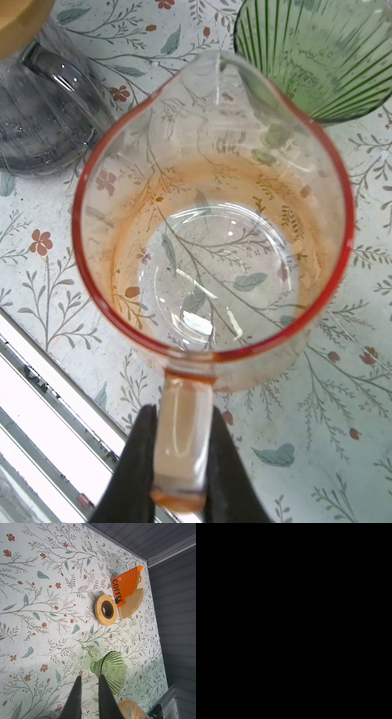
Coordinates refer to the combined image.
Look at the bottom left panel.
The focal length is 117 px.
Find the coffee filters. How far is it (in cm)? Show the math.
Location: (133, 603)
Edge pixels: (120, 618), (143, 588)
Size in the image = √((143 − 120)² + (618 − 588)²) = 38 px
True size ≈ 13.8 cm
Distance from the camera = focal length × true size ÷ size in the image = 117 × 13.8 ÷ 38 = 42.5 cm
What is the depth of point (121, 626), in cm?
47.2
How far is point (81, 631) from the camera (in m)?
0.35
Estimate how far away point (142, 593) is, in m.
0.40
